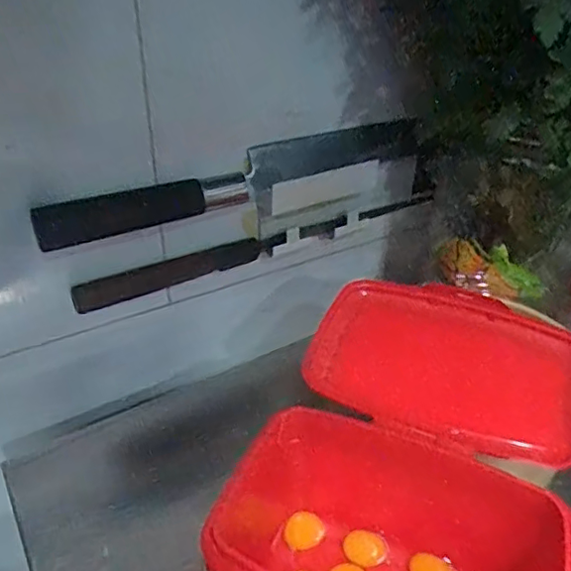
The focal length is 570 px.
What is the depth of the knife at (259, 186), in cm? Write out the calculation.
Edge pixels: (32, 226), (414, 153)
Physical span across the view ≈ 28.9 cm
Span in the image = √((414 − 32)² + (226 − 153)²) = 389 px
Distance = focal length × physical span ÷ span in the image = 570 × 28.9 ÷ 389 = 42.3 cm
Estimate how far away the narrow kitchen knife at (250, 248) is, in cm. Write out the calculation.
Edge pixels: (72, 301), (432, 198)
Physical span across the view ≈ 30.0 cm
Span in the image = √((432 − 72)² + (301 − 198)²) = 374 px
Distance = focal length × physical span ÷ span in the image = 570 × 30.0 ÷ 374 = 45.7 cm
